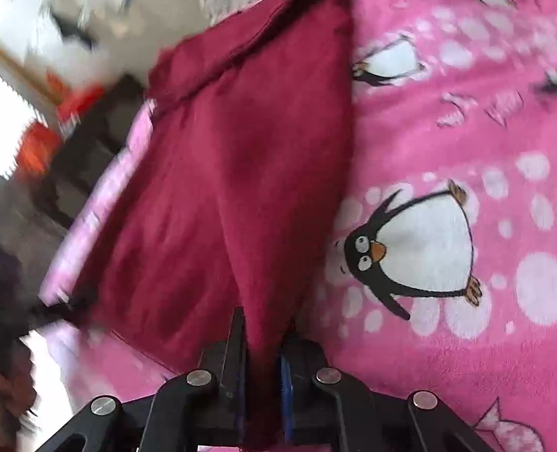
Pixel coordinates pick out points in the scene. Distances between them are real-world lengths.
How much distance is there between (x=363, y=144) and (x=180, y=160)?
0.667ft

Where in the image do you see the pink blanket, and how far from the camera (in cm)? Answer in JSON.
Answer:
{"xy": [504, 162], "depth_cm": 8.9}

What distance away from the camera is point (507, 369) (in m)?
0.065

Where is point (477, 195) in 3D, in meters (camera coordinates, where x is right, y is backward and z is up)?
(0.071, -0.094, 0.012)

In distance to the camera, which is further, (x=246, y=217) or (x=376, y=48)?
(x=376, y=48)

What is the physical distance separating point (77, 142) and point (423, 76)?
180.6cm

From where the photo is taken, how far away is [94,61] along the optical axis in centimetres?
165.0

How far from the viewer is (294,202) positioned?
0.418ft

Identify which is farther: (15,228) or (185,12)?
(15,228)

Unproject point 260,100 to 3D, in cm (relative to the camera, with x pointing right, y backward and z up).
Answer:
(-1.1, -20.9, 9.0)

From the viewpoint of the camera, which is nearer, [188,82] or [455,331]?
[455,331]

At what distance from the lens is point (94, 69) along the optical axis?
1.716m

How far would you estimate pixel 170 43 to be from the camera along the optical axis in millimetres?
1458

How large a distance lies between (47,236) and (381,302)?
8.760ft

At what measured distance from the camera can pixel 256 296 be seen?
0.103m

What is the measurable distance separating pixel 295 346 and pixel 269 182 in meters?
0.075

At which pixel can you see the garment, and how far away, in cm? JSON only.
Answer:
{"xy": [243, 162], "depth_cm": 15.8}

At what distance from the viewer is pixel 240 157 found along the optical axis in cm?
16.3

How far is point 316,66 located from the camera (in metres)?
0.184
